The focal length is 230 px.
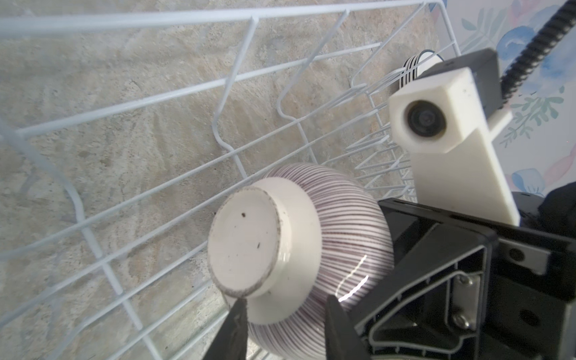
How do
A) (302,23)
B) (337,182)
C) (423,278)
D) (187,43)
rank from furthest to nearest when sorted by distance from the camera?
(302,23), (187,43), (337,182), (423,278)

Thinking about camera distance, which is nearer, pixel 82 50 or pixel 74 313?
pixel 74 313

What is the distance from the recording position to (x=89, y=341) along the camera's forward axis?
0.472 feet

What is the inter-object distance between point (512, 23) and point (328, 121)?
1.764 feet

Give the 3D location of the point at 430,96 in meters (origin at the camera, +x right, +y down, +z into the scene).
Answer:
(0.065, -0.036, 0.105)

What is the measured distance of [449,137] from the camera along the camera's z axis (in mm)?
108

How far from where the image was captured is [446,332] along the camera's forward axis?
0.372 feet

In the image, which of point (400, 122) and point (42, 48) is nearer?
point (400, 122)

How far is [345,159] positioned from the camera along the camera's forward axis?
0.308 m

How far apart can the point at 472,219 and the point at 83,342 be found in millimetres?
247

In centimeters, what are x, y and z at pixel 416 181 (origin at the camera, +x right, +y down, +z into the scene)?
(8.2, 0.1, 14.6)

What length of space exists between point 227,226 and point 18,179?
0.466ft

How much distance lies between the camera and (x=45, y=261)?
138 mm

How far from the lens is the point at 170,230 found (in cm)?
18.0

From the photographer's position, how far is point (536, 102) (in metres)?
0.506

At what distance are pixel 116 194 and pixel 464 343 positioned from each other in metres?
0.231

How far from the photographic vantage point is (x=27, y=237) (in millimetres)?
136
